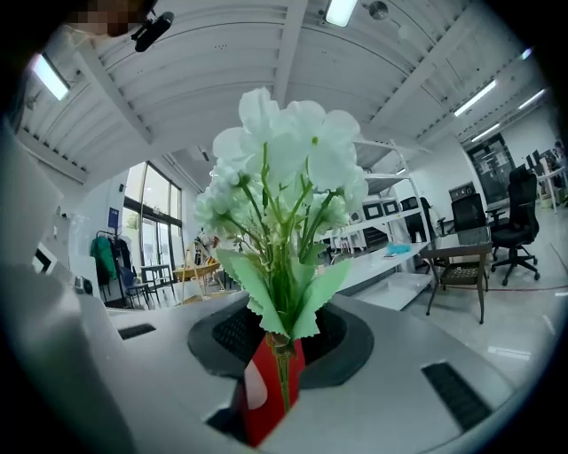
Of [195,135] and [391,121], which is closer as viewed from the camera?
[195,135]

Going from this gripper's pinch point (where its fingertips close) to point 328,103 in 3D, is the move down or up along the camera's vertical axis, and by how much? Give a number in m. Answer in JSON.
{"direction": "up", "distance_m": 1.933}

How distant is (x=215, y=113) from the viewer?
1389mm

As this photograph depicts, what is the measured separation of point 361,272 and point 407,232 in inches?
53.02

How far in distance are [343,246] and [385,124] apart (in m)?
3.419

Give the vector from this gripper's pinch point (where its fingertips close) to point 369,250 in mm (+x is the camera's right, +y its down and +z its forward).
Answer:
(2428, 693, 3292)

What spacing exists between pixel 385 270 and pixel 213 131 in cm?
269.8

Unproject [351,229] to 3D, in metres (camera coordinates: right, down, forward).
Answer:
(0.499, 0.037, 0.943)

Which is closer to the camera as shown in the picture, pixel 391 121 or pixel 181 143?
pixel 181 143

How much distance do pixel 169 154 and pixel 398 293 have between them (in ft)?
22.242

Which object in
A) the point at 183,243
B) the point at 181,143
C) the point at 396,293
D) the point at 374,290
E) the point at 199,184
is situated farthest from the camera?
the point at 199,184

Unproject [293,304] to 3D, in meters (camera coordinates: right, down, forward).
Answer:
(0.006, 0.056, 0.085)

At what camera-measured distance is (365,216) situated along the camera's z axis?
1125mm

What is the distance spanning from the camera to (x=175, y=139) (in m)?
1.471

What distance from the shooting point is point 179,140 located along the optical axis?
1513 mm

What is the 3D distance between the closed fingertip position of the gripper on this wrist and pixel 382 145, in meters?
1.918

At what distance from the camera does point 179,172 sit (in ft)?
15.716

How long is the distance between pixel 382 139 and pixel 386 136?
9.47 inches

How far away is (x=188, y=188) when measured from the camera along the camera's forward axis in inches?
236.57

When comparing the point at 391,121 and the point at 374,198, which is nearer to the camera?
the point at 374,198

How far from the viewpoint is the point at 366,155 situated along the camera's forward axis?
143.9 cm

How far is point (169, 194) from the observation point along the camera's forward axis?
490.4cm

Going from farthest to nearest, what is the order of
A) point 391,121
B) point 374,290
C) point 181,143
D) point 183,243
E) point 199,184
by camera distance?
point 199,184, point 183,243, point 391,121, point 181,143, point 374,290

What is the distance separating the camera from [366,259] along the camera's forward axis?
1347 mm

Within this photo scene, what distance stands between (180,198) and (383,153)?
7.727 meters

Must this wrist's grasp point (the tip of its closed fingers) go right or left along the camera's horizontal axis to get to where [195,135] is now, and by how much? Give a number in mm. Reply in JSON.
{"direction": "left", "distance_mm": 1323}

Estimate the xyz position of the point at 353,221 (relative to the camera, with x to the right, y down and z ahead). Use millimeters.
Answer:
(630, -28, 1139)
